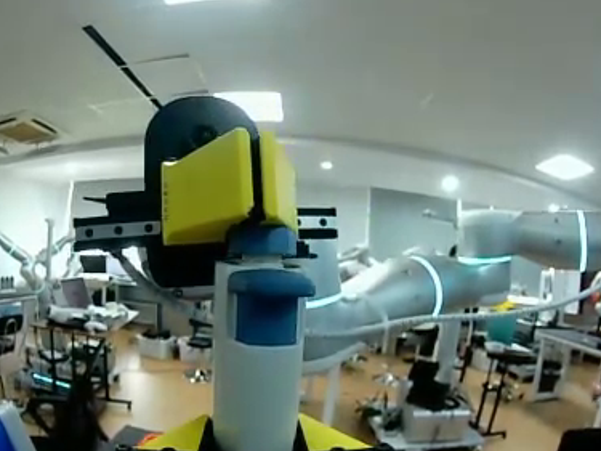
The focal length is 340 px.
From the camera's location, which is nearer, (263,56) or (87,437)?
(87,437)

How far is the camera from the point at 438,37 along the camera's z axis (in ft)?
6.00

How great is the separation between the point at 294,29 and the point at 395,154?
2274mm

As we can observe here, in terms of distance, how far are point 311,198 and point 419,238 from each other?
186.6cm

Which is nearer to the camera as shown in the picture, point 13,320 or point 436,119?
point 13,320

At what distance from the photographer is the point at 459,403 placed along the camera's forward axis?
1.94 meters

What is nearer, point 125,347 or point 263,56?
point 263,56

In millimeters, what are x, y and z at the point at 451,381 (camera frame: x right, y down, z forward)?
(1161, 1079, 2162)

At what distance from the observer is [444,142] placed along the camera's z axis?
11.517 ft

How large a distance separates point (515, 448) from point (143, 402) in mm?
2940

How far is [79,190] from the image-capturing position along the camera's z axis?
5.20m

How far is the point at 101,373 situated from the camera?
7.370ft

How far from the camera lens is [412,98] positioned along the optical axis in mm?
2727

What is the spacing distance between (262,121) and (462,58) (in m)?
2.05

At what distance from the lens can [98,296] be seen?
179.24 inches

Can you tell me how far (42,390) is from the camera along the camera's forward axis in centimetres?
180.8

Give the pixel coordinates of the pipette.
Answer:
(254, 371)

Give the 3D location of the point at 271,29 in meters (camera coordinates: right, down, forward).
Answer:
(-0.134, -1.283, 1.948)
